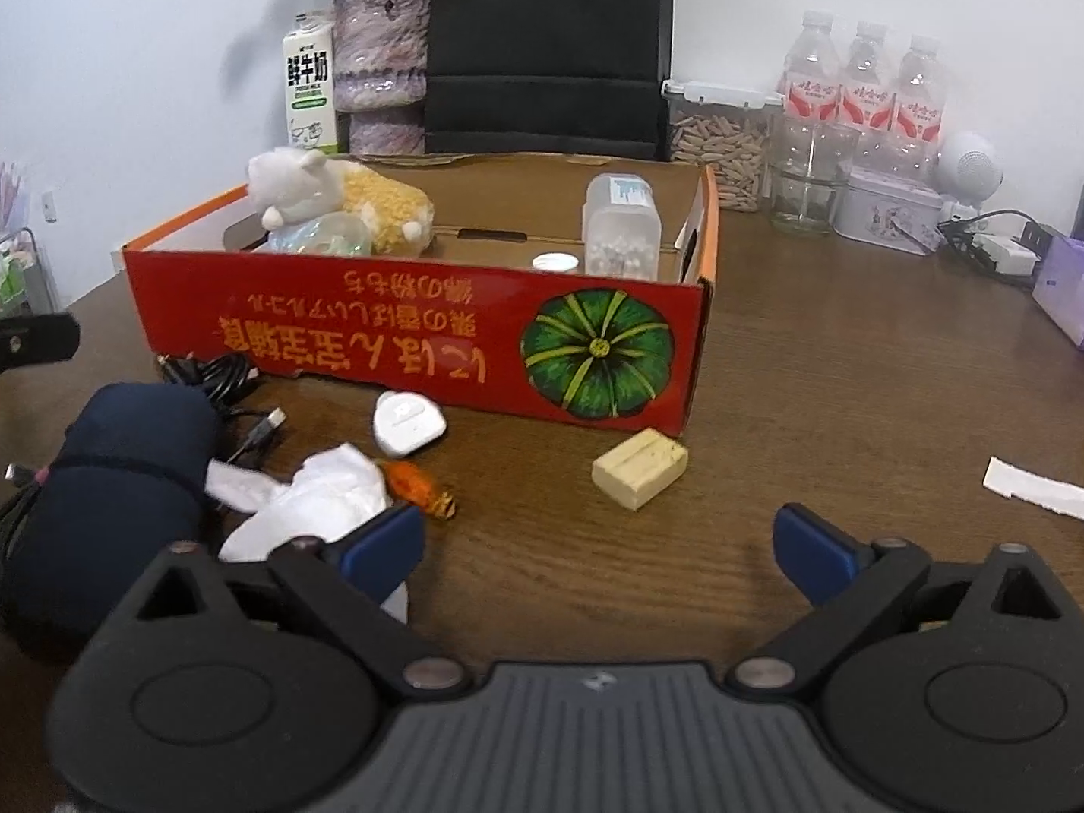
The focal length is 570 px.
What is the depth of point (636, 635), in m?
0.158
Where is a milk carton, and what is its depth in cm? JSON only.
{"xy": [307, 46], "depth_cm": 54.8}
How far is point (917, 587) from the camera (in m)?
0.076
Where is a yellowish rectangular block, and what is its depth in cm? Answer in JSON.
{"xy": [649, 461], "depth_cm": 20.8}
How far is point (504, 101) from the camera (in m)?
0.536
